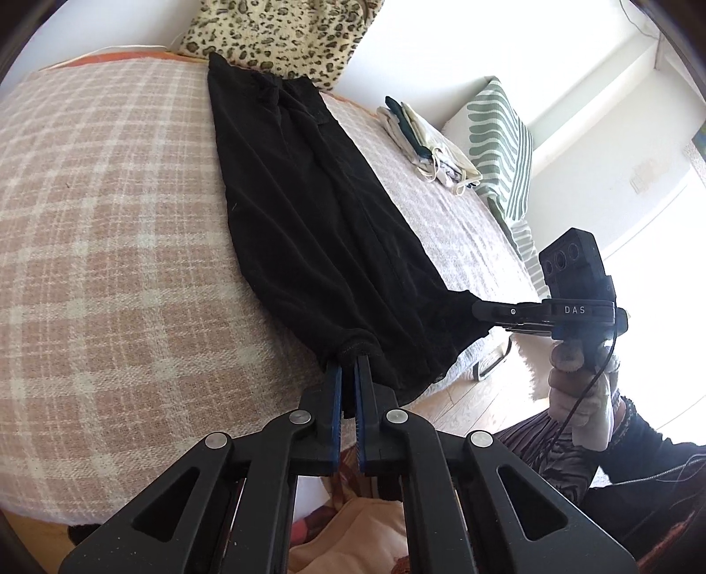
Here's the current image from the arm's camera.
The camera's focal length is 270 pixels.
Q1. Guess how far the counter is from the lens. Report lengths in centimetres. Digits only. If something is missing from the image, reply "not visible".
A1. not visible

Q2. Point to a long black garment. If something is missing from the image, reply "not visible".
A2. (326, 239)

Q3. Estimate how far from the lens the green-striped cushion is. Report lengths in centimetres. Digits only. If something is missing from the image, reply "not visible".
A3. 74.2

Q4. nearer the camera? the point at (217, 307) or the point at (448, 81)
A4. point at (217, 307)

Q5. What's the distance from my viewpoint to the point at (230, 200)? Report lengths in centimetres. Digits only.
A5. 17.8

